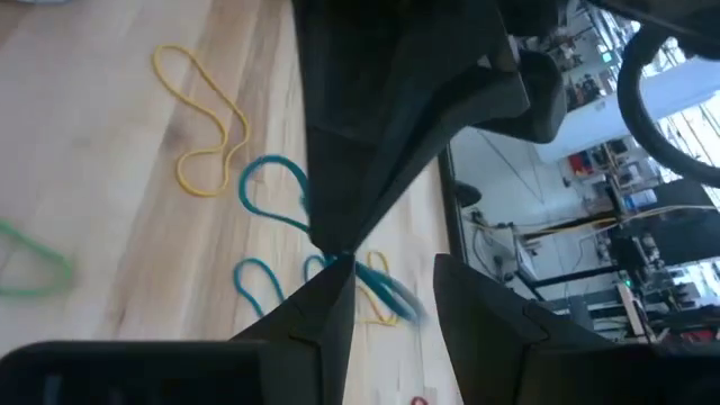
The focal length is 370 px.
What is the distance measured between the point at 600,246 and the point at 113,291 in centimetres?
353.8

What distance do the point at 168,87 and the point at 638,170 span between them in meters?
4.812

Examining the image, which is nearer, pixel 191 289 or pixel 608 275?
pixel 191 289

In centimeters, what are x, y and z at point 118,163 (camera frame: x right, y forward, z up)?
(-14.8, 22.1, 2.5)

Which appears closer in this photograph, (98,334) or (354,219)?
(354,219)

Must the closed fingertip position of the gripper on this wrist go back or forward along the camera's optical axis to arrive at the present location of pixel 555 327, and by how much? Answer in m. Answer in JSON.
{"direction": "back", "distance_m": 0.046}

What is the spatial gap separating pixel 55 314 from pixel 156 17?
22.3 centimetres

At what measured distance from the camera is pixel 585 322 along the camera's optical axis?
282.0 cm

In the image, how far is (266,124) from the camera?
330 mm

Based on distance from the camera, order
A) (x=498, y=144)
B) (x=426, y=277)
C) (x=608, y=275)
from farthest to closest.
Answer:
(x=498, y=144), (x=608, y=275), (x=426, y=277)

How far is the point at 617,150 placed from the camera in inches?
166.83

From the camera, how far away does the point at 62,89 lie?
21.1cm

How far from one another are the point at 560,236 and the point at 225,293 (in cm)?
404.9

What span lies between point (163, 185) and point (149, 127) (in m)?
0.041

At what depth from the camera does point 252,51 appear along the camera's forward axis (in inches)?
13.74

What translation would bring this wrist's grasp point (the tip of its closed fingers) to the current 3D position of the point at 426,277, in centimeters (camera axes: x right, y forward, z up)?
(7.2, 35.1, -7.3)

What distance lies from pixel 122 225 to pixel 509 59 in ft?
0.714

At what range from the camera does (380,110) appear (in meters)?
0.096

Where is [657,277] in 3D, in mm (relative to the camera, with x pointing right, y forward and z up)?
(2231, 2726, -547)

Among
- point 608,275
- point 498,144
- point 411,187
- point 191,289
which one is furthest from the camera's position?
point 498,144

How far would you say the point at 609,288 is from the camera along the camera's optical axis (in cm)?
282.7

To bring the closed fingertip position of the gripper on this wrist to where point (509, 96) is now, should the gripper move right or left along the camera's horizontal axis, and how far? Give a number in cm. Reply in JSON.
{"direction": "right", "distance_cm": 3.5}

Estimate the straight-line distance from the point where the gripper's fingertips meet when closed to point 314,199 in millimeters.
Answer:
32

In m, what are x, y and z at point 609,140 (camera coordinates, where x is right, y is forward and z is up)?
(2.883, 4.216, 0.753)

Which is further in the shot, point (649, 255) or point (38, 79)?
point (649, 255)

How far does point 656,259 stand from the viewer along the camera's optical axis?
267.0 cm

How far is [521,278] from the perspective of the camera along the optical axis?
330.3 centimetres
